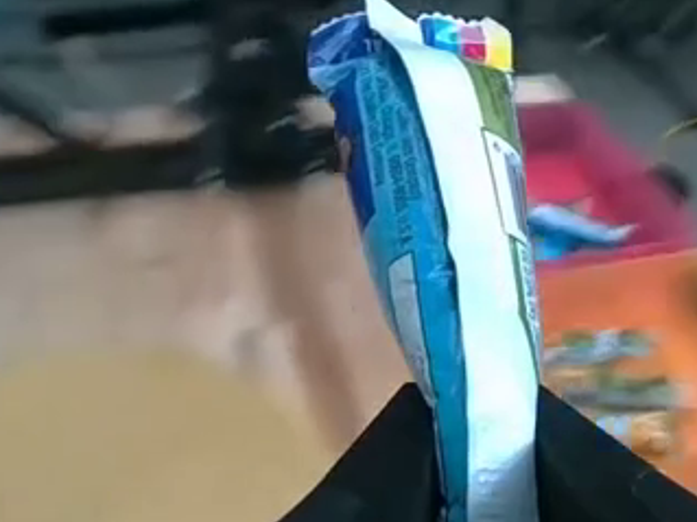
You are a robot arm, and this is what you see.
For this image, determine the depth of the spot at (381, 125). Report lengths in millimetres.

That's 108 mm.

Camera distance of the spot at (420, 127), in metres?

I'd say 0.103 m.

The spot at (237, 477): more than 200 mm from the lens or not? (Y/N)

Y

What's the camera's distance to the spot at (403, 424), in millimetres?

85 mm or so.

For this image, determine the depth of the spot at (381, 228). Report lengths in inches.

4.1 in from the camera.

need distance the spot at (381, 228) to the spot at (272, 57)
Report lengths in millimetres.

Estimated: 473 mm.

